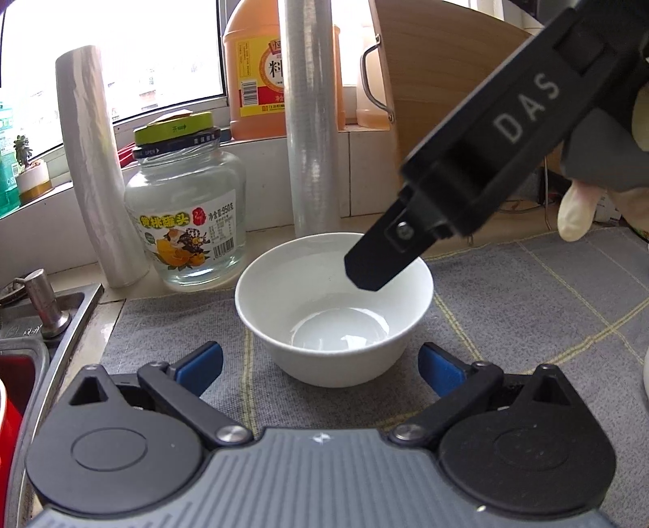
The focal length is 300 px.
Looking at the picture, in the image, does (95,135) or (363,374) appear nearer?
(363,374)

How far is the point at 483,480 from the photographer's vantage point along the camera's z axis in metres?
0.040

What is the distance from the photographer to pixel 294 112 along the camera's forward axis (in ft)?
0.758

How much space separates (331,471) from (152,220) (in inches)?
8.85

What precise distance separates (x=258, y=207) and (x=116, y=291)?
18.7 centimetres

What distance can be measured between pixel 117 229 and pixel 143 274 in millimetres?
56

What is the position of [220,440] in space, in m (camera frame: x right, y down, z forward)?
(-0.022, 0.037, 0.057)

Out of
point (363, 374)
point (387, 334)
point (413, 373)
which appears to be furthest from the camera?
point (387, 334)

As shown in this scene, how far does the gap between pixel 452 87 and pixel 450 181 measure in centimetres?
29.8

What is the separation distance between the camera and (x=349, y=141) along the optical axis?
32.8cm

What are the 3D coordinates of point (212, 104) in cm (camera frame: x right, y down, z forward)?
(-15.8, -24.4, 37.1)

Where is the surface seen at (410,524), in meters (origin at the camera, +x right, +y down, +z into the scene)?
(0.014, 0.040, 0.034)

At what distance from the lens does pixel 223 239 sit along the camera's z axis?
0.811 ft

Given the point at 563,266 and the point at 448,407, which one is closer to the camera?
the point at 448,407

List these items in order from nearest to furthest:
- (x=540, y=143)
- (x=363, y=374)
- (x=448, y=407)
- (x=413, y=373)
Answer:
(x=540, y=143), (x=448, y=407), (x=363, y=374), (x=413, y=373)

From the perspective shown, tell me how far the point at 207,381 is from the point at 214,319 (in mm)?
113

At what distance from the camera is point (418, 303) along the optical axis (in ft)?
0.507

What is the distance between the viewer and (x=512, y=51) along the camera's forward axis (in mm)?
258

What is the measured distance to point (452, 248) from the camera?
0.293 meters

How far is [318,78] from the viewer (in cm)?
21.7

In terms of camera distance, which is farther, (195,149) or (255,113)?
(255,113)

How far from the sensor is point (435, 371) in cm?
11.4

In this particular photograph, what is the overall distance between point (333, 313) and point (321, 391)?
0.063 meters
